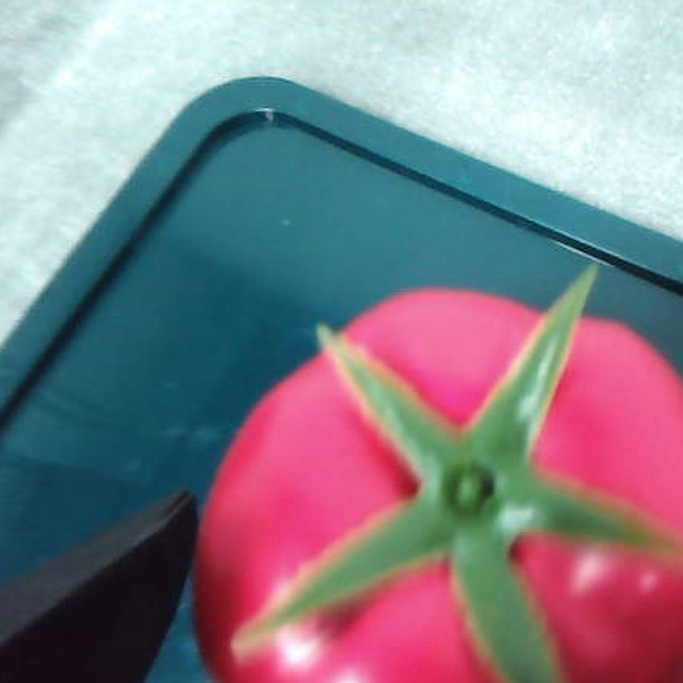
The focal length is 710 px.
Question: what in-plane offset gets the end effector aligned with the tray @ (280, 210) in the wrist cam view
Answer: 1.7 inches to the left; 1.4 inches up

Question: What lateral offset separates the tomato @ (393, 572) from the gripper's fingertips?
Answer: 0.3 inches to the left

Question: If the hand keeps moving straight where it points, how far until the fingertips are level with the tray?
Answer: about 3.1 inches

